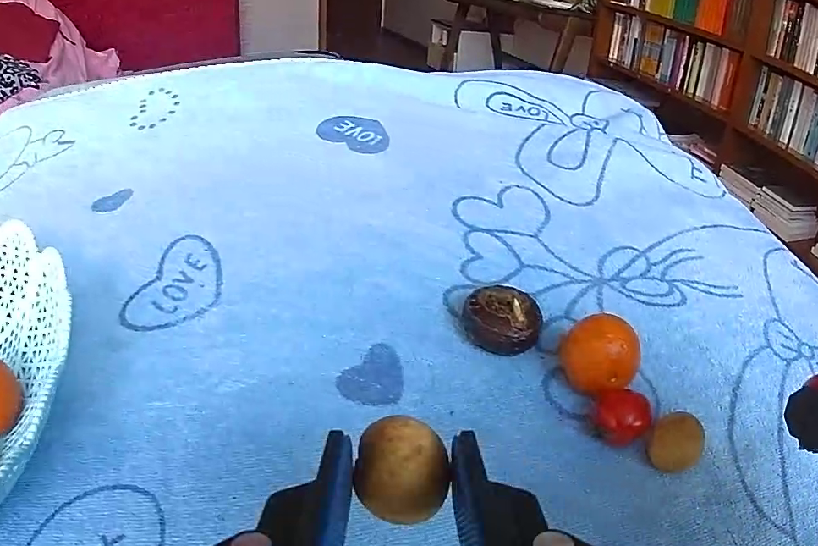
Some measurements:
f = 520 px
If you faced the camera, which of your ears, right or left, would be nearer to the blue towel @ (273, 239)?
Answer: right
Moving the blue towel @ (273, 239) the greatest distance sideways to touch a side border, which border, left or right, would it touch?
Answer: right
